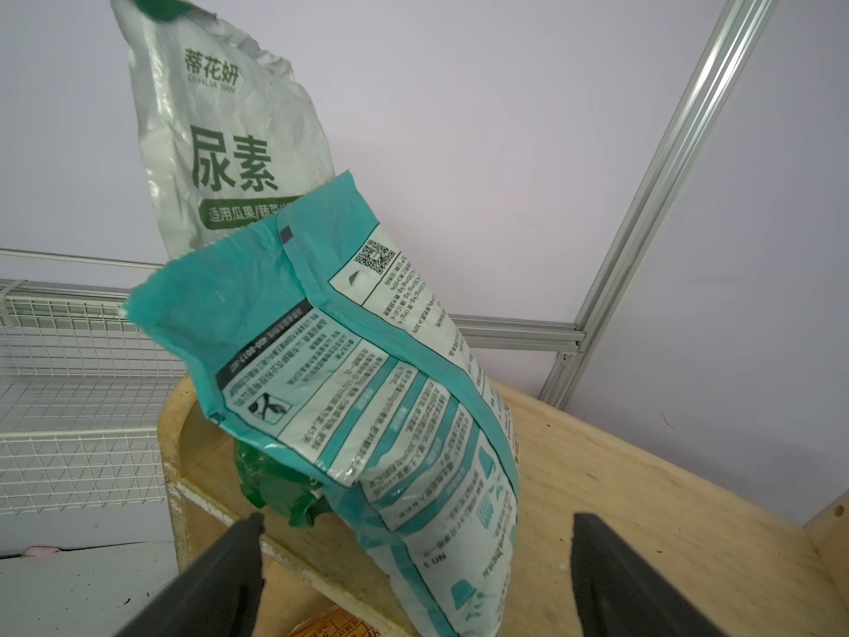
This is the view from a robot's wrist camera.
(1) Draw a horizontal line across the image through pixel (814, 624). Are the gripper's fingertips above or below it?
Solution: Above.
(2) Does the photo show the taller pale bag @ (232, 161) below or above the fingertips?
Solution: Above.
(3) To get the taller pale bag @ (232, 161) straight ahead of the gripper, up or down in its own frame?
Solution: Up.
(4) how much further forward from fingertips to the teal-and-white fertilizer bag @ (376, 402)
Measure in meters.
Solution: Approximately 0.050 meters.
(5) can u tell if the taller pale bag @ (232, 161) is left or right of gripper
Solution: Left.
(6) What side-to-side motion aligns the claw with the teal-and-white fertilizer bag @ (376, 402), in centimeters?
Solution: Left by 1.5 centimeters.
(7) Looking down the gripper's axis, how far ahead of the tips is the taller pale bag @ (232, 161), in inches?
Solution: Approximately 4.2 inches.
